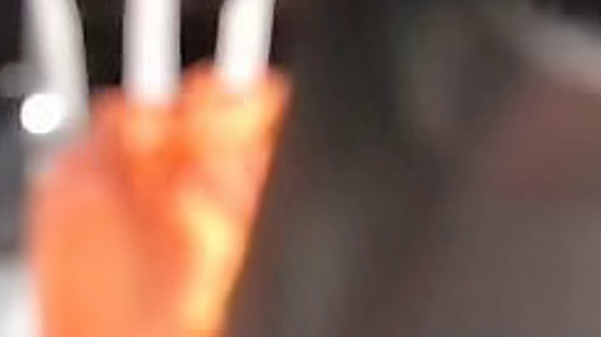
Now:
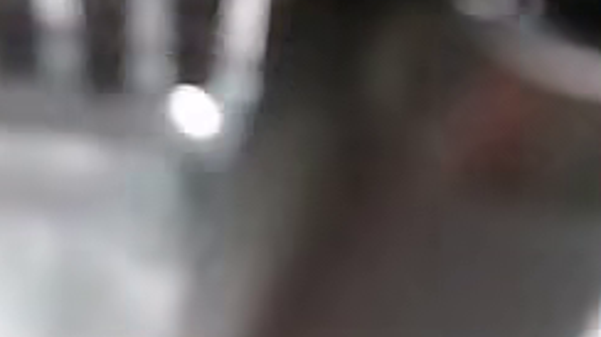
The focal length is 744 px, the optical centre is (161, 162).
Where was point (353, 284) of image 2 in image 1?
on the gripper
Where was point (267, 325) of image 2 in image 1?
on the gripper
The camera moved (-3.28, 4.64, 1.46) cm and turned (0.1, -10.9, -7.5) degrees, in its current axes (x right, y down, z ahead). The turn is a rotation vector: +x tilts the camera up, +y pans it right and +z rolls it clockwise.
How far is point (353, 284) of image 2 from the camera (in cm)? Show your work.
In image 1: it moves with the camera, so can't triangulate
Depth by eye ~ 6.0 cm
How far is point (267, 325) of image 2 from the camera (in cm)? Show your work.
In image 1: it moves with the camera, so can't triangulate
Depth by eye ~ 6.7 cm
